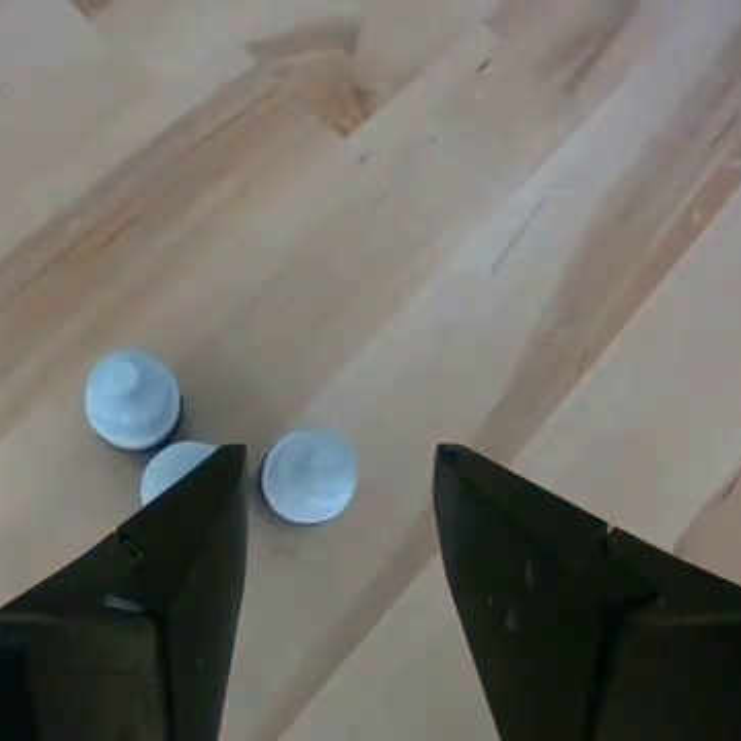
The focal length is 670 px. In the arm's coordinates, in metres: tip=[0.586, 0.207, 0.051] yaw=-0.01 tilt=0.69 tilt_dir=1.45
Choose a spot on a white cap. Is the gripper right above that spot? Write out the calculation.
White cap: at (309, 466)
Where the gripper would land: (342, 493)
Gap right in the image ≈ -0.005 m
Gap up in the image ≈ 0.005 m
Image right, in the arm's axes = (cos(yaw), sin(yaw)) = (cos(-0.01), sin(-0.01)) = (1.000, -0.010)
Image up, in the arm's axes = (-sin(yaw), cos(yaw)) = (0.010, 1.000)
Move = gap right × image right + gap up × image up = -0.005 × (1.000, -0.010) + 0.005 × (0.010, 1.000) = (-0.005, 0.005) m
Target = tip + move = (0.586, 0.207) + (-0.005, 0.005) = (0.581, 0.212) m
Distance to move = √((-0.005)² + 0.005²) = 0.007 m
Lined up (within 0.02 m)? 0.007 < 0.02, so yes
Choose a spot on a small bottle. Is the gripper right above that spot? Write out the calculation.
Small bottle: at (178, 453)
Where the gripper would land: (342, 493)
Gap right in the image ≈ -0.029 m
Gap up in the image ≈ 0.008 m
Image right, in the arm's axes = (cos(yaw), sin(yaw)) = (cos(-0.01), sin(-0.01)) = (1.000, -0.010)
Image up, in the arm's axes = (-sin(yaw), cos(yaw)) = (0.010, 1.000)
Move = gap right × image right + gap up × image up = -0.029 × (1.000, -0.010) + 0.008 × (0.010, 1.000) = (-0.029, 0.008) m
Target = tip + move = (0.586, 0.207) + (-0.029, 0.008) = (0.557, 0.215) m
Distance to move = √((-0.029)² + 0.008²) = 0.030 m
Lined up (within 0.02 m)? 0.030 ≥ 0.02, so no
